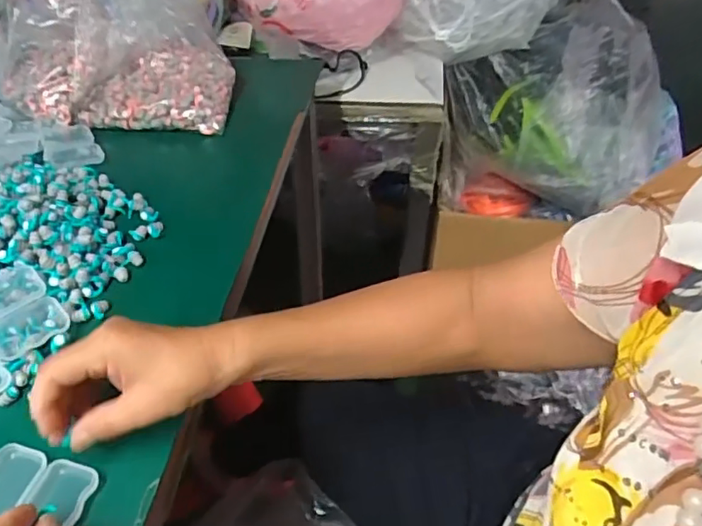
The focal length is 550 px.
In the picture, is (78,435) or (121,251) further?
(121,251)

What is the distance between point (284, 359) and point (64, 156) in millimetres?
403

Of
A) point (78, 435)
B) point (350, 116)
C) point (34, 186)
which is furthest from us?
point (350, 116)

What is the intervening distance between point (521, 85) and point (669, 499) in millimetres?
773

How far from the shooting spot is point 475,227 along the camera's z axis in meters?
1.01

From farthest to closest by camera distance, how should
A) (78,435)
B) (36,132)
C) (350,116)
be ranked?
(350,116)
(36,132)
(78,435)

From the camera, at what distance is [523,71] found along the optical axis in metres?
0.89

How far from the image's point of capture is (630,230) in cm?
29.8

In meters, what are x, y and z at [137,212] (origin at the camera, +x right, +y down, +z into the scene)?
(-0.213, -0.050, 0.529)

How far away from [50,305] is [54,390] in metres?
0.14

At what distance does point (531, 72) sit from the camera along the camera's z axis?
2.911 feet

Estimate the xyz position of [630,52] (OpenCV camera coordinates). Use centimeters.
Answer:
(43.3, -32.9, 91.7)

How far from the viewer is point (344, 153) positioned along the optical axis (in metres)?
0.92

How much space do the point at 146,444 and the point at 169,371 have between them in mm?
81

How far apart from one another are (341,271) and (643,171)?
0.73 meters

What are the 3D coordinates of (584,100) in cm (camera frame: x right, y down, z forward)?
(36.2, -25.4, 91.1)

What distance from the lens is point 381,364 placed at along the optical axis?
1.299 ft

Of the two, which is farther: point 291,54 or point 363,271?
point 363,271

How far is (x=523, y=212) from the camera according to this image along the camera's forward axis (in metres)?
1.02

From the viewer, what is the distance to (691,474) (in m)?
0.24

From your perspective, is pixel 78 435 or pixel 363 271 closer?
pixel 78 435

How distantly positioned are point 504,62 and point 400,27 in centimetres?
18.4

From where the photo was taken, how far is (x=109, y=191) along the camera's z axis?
0.54m
